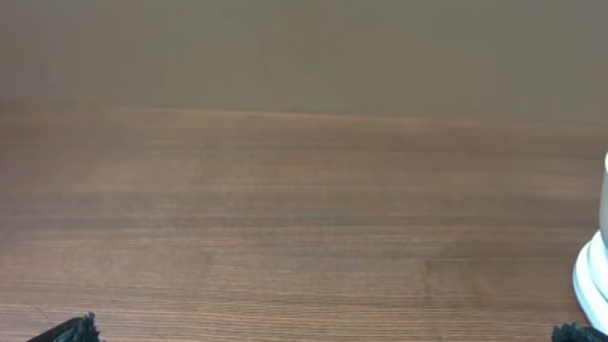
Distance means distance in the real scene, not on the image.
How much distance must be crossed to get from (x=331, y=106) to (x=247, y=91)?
4.14 inches

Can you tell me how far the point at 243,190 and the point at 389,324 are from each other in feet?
0.641

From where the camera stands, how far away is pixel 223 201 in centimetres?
43.9

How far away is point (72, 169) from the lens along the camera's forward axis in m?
0.482

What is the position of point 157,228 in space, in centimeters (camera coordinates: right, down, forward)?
(-11.8, 4.6, 40.4)

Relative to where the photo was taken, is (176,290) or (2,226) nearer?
(176,290)

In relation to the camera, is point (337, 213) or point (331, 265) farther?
point (337, 213)

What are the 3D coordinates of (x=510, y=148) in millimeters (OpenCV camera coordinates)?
(237, -26, 542)

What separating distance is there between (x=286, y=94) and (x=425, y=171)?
206 mm

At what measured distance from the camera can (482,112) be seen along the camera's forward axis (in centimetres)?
60.4

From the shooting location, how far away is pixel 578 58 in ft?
1.846

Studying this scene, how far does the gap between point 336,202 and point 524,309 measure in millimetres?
181

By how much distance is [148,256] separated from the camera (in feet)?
1.222

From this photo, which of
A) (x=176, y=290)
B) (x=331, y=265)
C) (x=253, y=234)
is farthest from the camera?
(x=253, y=234)

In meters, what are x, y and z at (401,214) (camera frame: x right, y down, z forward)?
(0.086, 0.038, 0.425)

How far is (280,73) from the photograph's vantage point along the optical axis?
593 millimetres

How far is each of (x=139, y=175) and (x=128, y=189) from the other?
2.5 cm

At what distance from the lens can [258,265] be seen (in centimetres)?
36.5

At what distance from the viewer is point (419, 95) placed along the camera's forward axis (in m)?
0.598

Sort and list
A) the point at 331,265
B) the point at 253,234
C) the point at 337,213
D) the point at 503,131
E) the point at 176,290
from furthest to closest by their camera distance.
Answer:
the point at 503,131 → the point at 337,213 → the point at 253,234 → the point at 331,265 → the point at 176,290

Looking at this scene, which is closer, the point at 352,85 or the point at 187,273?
the point at 187,273

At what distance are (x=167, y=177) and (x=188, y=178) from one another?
2.0 cm

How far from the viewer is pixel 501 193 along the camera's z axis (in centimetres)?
45.8
